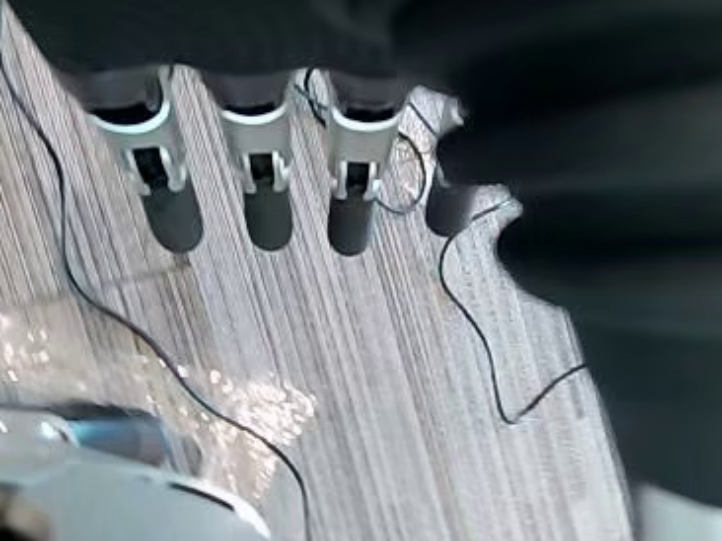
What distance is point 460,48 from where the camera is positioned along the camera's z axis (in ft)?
0.203

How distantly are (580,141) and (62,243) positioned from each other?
1.965 ft

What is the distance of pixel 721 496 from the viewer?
2.57 inches

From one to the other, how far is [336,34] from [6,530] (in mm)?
185

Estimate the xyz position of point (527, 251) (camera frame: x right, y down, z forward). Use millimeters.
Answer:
(19, -2, 70)

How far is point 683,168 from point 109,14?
7.2 cm

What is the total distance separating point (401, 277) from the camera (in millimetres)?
673

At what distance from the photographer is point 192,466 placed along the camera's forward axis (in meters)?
0.603

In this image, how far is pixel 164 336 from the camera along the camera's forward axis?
1.959 feet

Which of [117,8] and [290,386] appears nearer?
[117,8]

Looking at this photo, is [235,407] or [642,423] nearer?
[642,423]

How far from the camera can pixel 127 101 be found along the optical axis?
12.1 centimetres

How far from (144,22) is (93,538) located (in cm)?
12.3

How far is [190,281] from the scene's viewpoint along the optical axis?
605mm

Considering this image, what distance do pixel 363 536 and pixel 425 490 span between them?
8.5 cm

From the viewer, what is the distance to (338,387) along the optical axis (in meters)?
0.650

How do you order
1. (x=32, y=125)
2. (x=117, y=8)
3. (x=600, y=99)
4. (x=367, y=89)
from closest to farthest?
1. (x=600, y=99)
2. (x=117, y=8)
3. (x=367, y=89)
4. (x=32, y=125)

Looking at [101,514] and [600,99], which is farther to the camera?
[101,514]

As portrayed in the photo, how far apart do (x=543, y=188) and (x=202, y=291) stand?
0.577 metres

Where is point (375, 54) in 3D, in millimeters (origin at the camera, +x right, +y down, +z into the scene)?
(2, -30, 84)

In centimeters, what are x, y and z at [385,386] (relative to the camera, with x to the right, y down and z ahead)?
(2.7, 12.9, 66.5)

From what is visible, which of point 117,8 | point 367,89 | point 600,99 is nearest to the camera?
point 600,99

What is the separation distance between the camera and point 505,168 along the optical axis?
0.064m
